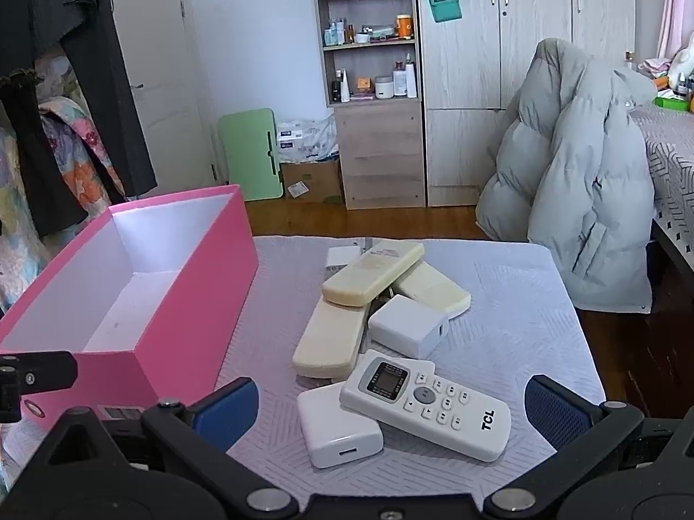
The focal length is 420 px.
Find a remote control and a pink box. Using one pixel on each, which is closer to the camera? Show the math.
Remote control: pixel (394, 392), depth ≈ 28.5 cm
Pink box: pixel (144, 296), depth ≈ 46.3 cm
Depths: 28.5 < 46.3
Answer: remote control
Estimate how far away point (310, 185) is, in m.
2.335
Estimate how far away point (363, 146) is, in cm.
206.6
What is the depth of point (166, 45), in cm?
171.9
